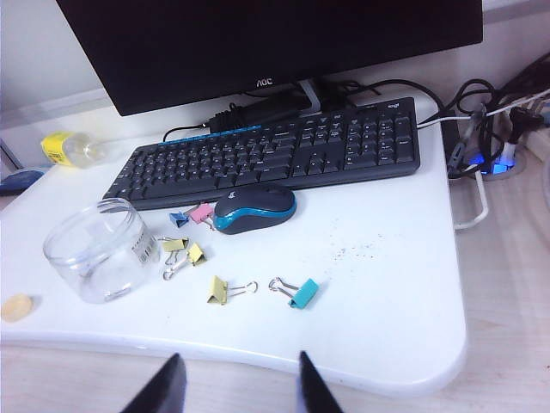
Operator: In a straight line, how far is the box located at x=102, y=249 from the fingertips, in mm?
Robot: 336mm.
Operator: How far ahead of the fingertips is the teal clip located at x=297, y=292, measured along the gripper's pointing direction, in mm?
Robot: 180mm.
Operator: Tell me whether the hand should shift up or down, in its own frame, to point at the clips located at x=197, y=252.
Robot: Down.
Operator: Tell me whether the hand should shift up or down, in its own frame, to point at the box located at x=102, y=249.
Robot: Down.
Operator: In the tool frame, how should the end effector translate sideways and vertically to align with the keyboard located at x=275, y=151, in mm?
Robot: 6mm left, then 126mm down.
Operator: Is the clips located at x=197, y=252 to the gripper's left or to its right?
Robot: Left.
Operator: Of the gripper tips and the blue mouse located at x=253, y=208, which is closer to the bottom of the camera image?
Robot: The gripper tips.
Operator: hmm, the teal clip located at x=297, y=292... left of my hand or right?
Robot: Right.
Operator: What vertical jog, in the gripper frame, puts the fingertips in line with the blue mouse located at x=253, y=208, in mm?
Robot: 142mm down.
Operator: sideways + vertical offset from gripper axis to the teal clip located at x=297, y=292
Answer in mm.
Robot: 20mm right, then 153mm down.
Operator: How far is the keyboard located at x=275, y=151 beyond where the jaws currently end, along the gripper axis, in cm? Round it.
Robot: 41cm.
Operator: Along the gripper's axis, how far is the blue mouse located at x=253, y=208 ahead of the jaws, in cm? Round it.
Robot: 30cm.
